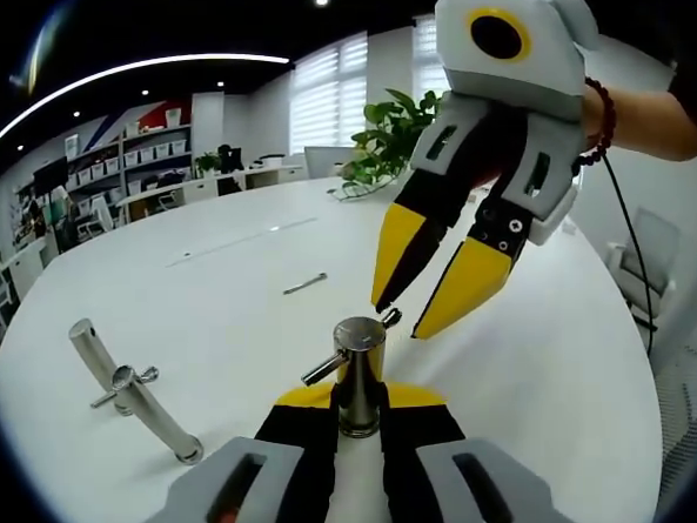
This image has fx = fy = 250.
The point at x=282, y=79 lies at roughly 12 feet from the camera.
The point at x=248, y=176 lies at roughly 11 feet from the camera.
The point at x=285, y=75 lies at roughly 12 feet from the camera.
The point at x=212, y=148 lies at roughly 14 feet from the camera.
